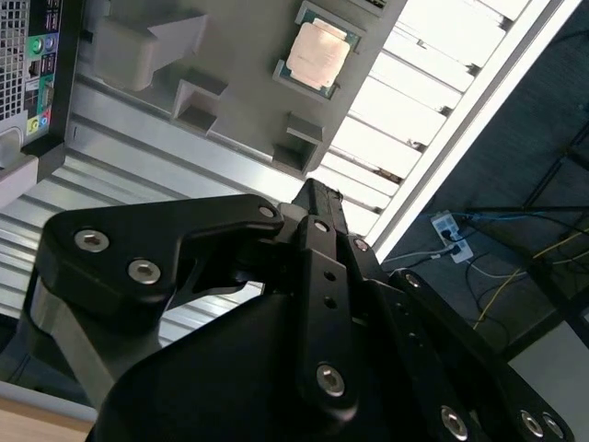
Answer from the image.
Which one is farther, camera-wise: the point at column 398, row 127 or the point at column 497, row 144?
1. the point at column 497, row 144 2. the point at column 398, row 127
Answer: 1
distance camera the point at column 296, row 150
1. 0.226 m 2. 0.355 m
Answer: 2
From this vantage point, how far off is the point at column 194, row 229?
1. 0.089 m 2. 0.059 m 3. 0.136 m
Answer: 1
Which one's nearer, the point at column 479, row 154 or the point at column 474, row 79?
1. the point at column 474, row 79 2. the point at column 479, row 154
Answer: 1
